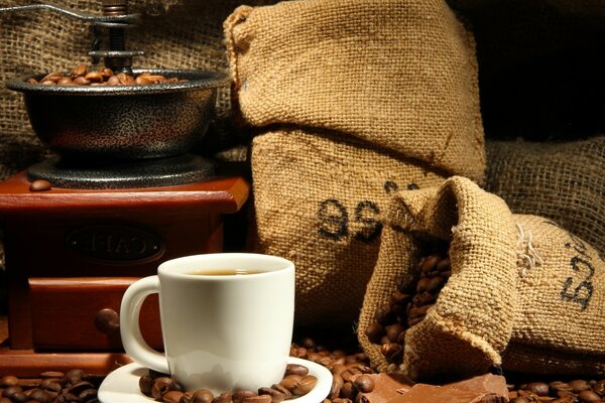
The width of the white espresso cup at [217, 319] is 8.4 centimetres.
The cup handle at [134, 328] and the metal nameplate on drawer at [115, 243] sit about 8.5 centimetres from each other.
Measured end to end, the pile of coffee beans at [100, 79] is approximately 8.7 centimetres.
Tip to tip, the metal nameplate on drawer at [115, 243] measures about 5.4 centimetres.
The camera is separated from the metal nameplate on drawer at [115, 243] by 78.8 centimetres.
